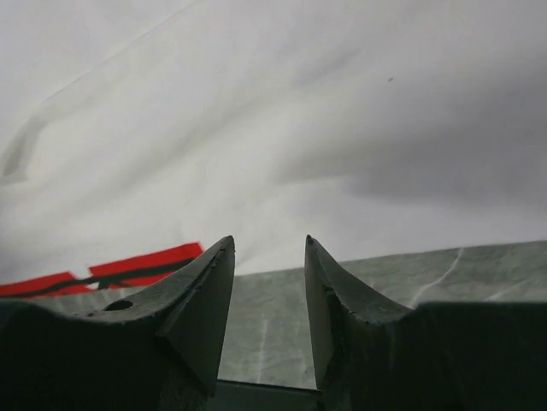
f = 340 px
### I want to know how far point (91,276) is from the camera.
11.2 inches.

### How far from the camera would you say point (474,289) is?
7.3 inches.

### Please determine whether point (20,129) is closer to the camera than point (212,323). Return a boolean.
False

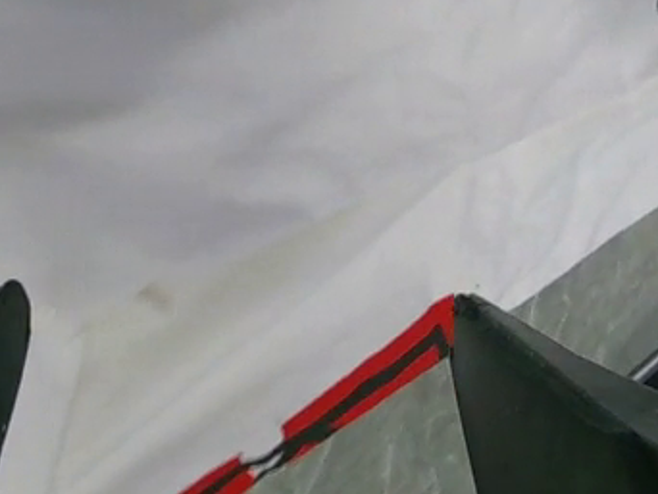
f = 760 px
### I want to know how far point (262,250) is from the camera.
11.2 inches.

### How far from the camera would you say point (218,172) is?
10.3 inches.

### Please determine whether point (493,41) is closer to the camera than point (120,414). Return a boolean.
False

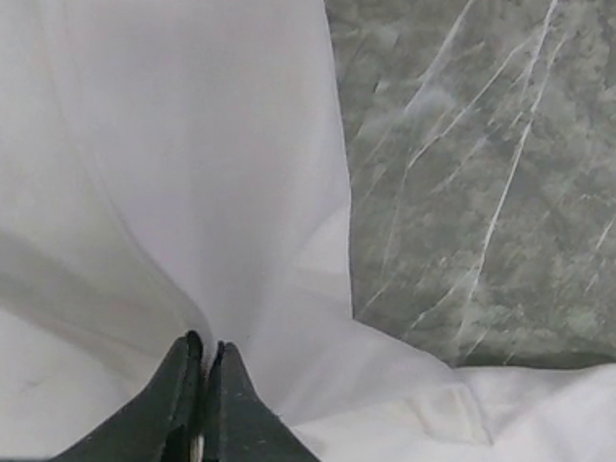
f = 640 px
### I want to know how far point (203,269) is from the camera.
7.3 inches.

### How far from the camera would you say point (294,394) is?
8.6 inches.

### Please determine whether point (36,18) is closer to the camera than point (296,241). Return a boolean.
True

